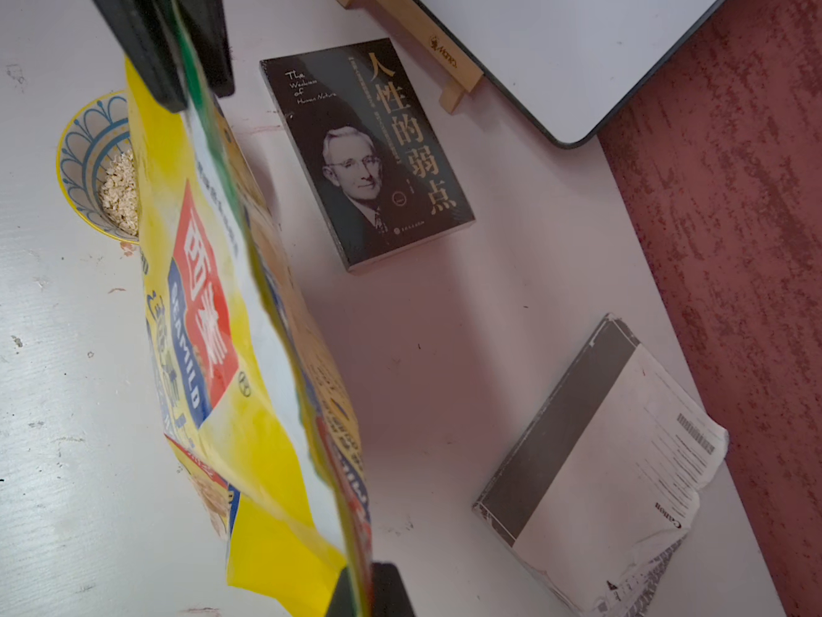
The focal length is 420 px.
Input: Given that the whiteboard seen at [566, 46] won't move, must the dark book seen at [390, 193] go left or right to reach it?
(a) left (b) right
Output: b
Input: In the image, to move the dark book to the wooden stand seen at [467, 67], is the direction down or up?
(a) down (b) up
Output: b
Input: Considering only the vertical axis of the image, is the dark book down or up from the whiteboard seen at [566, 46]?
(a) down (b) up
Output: a
